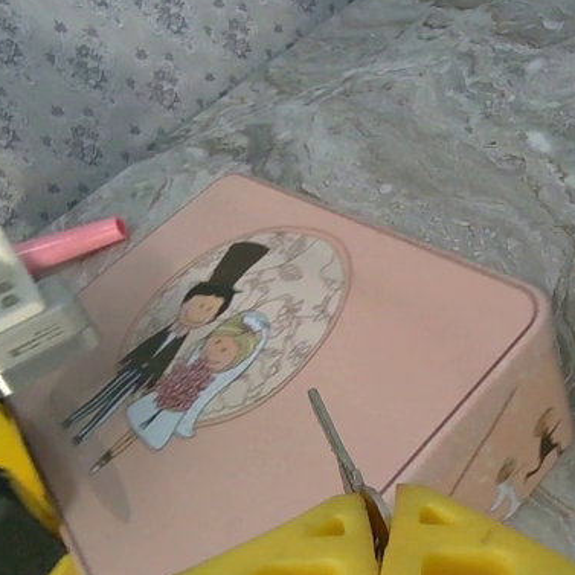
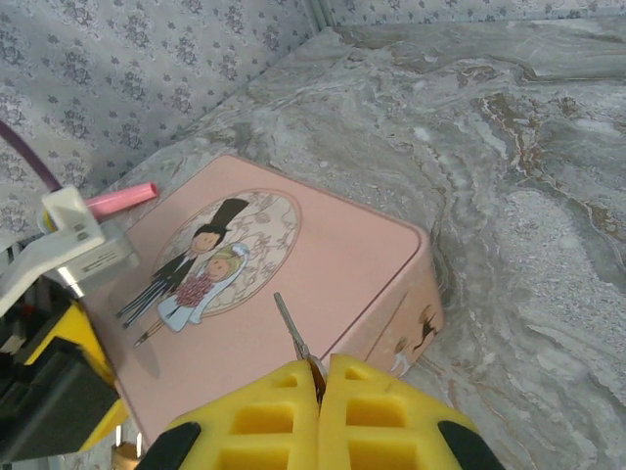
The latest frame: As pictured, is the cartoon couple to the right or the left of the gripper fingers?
left
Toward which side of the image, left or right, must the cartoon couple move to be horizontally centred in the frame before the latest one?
right
